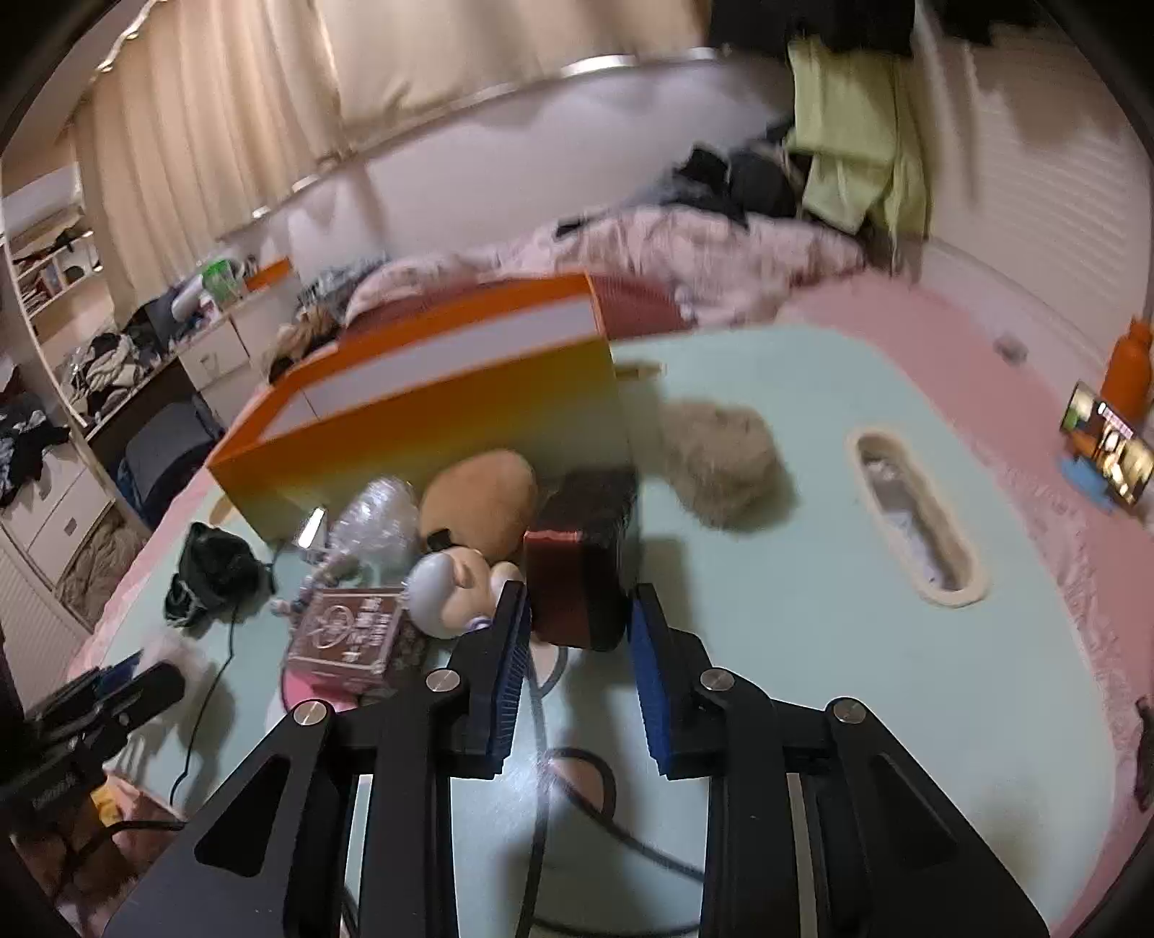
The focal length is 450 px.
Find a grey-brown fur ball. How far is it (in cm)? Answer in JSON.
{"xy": [722, 462], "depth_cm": 15.1}
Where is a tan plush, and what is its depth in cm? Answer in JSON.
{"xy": [480, 498], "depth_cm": 17.2}
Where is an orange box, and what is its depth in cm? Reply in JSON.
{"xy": [433, 405], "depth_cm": 18.5}
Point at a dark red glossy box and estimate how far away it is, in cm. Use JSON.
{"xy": [581, 571], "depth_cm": 10.6}
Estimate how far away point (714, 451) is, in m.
0.156
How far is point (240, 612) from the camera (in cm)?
23.2
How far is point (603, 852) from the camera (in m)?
0.094
